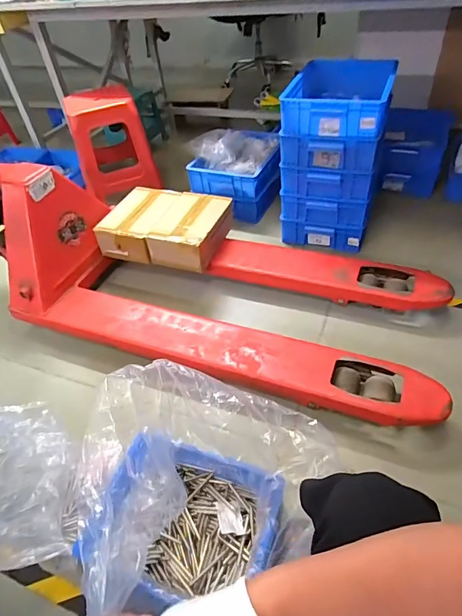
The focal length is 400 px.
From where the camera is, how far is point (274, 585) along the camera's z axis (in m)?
0.315

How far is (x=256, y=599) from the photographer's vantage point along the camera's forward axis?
309 mm

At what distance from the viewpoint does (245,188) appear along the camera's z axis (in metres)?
1.512

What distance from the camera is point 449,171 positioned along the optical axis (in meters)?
1.578

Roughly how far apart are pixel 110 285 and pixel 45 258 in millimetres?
252

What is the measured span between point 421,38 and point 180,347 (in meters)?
1.523

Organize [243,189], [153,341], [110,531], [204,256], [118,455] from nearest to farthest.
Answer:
1. [110,531]
2. [118,455]
3. [153,341]
4. [204,256]
5. [243,189]

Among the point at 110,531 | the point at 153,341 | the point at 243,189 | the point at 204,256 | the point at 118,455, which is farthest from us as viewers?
the point at 243,189

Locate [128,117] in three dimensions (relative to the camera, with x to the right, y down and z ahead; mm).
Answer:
(-406, -752, 1563)

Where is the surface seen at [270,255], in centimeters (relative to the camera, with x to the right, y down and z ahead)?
(13.3, -17.5, 132.3)

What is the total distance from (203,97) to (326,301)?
177.4cm

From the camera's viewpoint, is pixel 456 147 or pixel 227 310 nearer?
pixel 227 310

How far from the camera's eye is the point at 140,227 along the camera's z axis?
4.263 ft

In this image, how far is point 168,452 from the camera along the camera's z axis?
0.815m

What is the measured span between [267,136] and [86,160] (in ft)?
2.462

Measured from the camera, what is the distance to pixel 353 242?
1390 millimetres

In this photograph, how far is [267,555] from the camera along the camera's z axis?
2.224 ft

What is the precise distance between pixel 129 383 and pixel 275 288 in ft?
2.241

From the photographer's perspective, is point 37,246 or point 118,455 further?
point 37,246

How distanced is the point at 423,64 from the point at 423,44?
71 mm

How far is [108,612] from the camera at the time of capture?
1.923ft

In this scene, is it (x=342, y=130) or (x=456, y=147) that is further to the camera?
(x=456, y=147)

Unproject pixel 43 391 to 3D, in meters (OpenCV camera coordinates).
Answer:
(-0.520, 0.231, 1.099)
